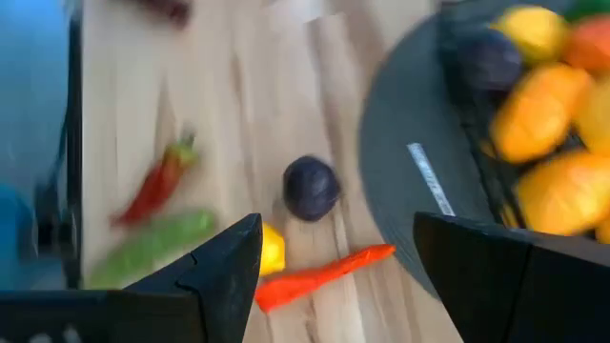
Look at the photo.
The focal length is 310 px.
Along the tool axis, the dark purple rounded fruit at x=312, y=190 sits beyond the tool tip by 16.7 centimetres.
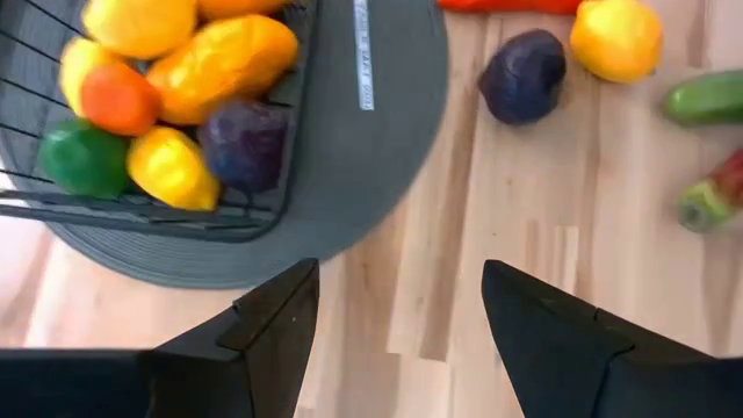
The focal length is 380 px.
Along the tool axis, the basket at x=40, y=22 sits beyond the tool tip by 24.2 centimetres.
